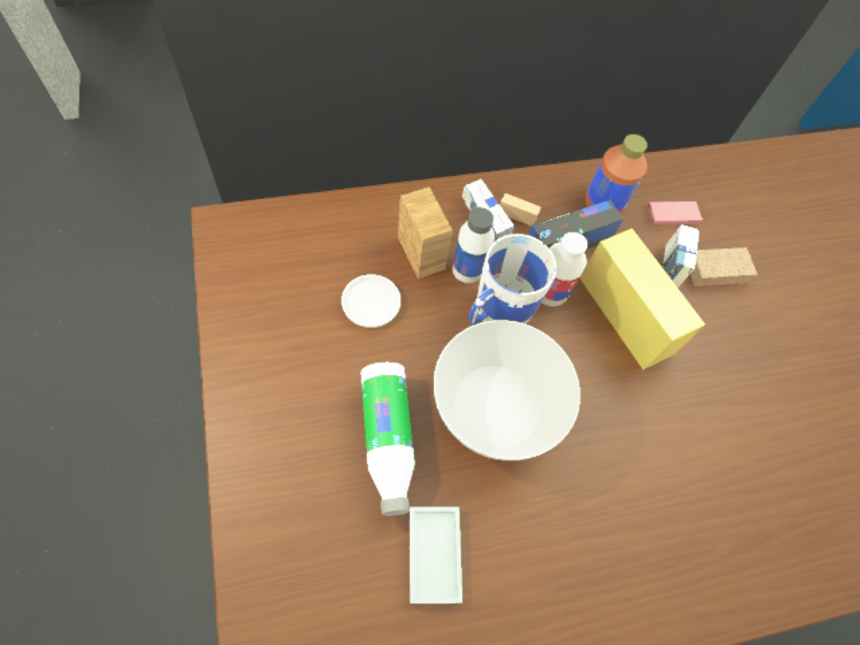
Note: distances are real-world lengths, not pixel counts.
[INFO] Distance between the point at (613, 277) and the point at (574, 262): 0.064 m
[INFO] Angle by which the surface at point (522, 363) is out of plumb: 32 degrees
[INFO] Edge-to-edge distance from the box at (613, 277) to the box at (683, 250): 0.051 m
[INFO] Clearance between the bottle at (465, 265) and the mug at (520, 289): 0.010 m
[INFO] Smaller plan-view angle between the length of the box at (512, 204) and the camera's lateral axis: 23 degrees
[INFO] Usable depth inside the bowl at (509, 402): 0.066 m
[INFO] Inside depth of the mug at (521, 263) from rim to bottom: 0.105 m
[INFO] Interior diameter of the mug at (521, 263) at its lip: 0.078 m
